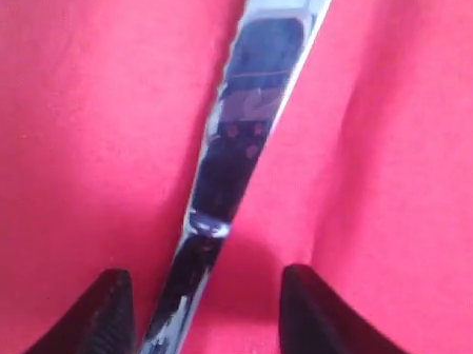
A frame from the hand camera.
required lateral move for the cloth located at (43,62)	left
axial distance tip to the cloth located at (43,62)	1.5 cm
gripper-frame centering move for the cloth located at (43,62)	left: 3.6 cm; up: 5.4 cm
